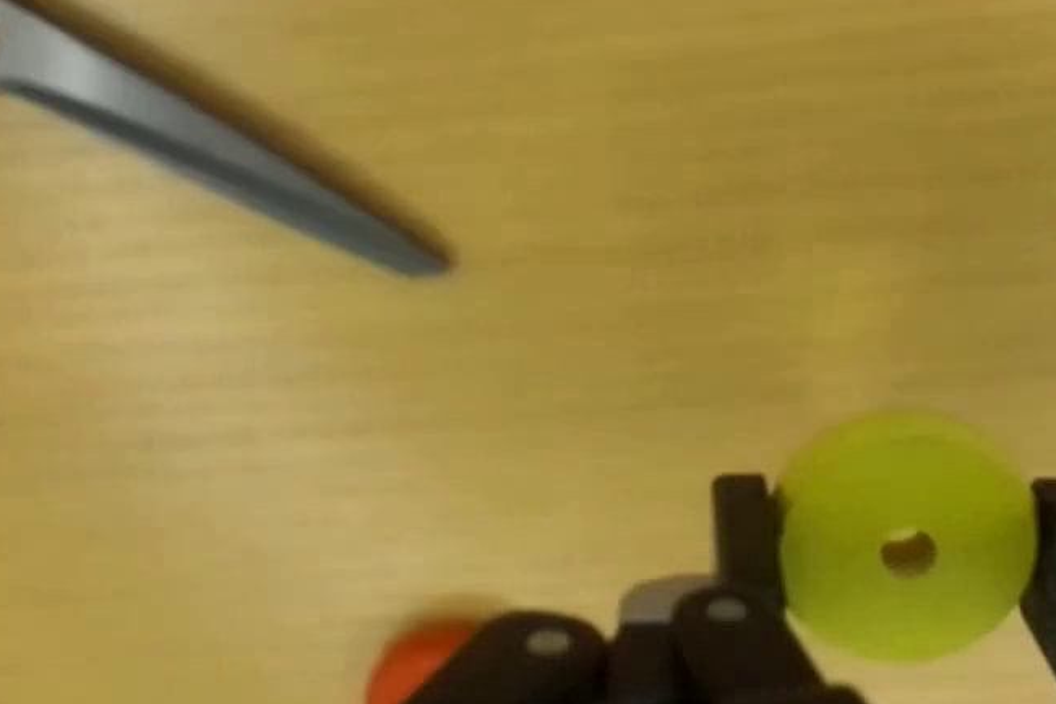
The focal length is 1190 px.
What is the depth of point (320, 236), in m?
0.20
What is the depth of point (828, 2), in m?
0.18
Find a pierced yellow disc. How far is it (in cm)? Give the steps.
Pixel: (910, 508)
Opposite edges: (908, 412), (908, 661)
Size in pixels = 661 - 412 = 249 px
True size ≈ 3.6 cm
Distance = focal length × true size / size in pixels = 1190 × 3.6 / 249 = 17.2 cm
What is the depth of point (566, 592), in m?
0.24
